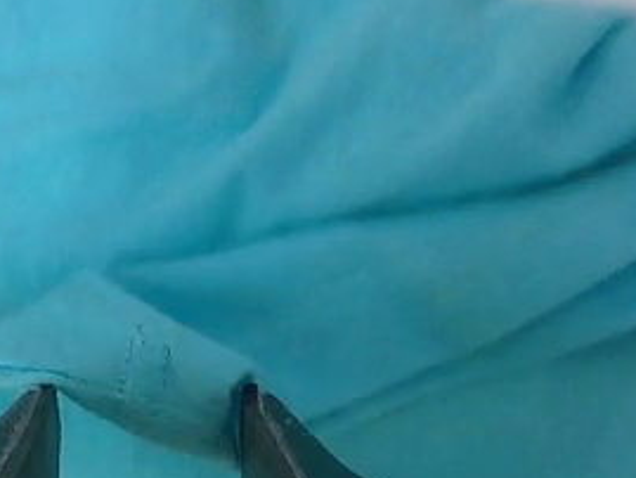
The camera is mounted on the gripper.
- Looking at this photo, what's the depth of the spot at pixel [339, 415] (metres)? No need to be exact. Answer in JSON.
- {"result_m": 0.17}
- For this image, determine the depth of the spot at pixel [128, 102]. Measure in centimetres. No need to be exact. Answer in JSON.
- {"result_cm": 17}
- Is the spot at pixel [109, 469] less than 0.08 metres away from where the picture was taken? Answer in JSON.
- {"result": false}
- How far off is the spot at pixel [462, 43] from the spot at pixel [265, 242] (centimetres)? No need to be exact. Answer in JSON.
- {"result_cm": 5}
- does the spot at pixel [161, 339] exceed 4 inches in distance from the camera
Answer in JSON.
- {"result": true}
